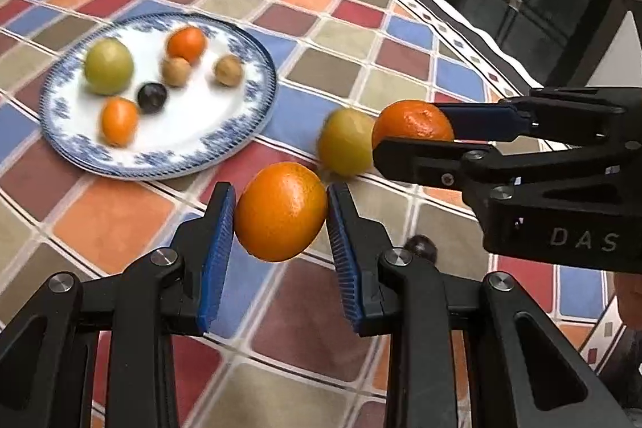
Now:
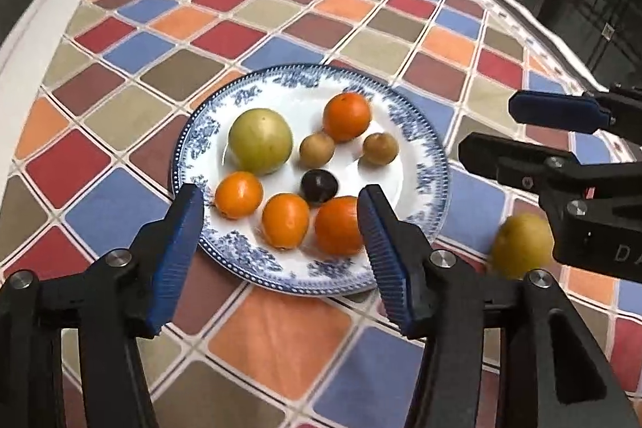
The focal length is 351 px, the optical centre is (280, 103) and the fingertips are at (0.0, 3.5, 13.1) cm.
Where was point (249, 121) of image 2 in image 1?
[96, 47]
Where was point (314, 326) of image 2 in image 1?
[137, 209]
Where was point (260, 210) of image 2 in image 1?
[100, 115]
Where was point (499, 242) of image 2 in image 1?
[323, 137]
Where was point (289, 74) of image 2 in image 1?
[145, 22]
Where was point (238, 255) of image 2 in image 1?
[80, 151]
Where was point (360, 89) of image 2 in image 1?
[205, 28]
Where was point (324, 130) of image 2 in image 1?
[168, 60]
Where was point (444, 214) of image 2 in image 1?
[267, 117]
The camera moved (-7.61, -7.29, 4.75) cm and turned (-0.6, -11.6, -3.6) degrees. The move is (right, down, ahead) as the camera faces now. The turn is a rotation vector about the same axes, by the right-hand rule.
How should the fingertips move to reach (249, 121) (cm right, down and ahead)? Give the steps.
Same point in image 1: (96, 47)
Lens distortion: too large to triangulate
Depth ≈ 25.0 cm
Right of the camera = (x − centre x) × depth ÷ focal length = (249 − 280) × 25.0 ÷ 351 = -2.2 cm
Down from the camera = (y − centre y) × depth ÷ focal length = (121 − 103) × 25.0 ÷ 351 = 1.3 cm
From the fingertips = (right, down, depth) − fingertips = (-2.2, 1.3, 25.0) − (0.0, 3.5, 13.1) = (-2.2, -2.2, 11.9) cm
Would closing now pinch that exact spot? no
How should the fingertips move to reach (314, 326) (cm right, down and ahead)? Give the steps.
Same point in image 1: (137, 209)
Lens distortion: too large to triangulate
Depth ≈ 18.6 cm
Right of the camera ≈ 2.1 cm
Down from the camera ≈ 13.9 cm
From the fingertips = (right, down, depth) − fingertips = (2.1, 13.9, 18.6) − (0.0, 3.5, 13.1) = (2.1, 10.4, 5.5) cm
Would closing now pinch that exact spot? no
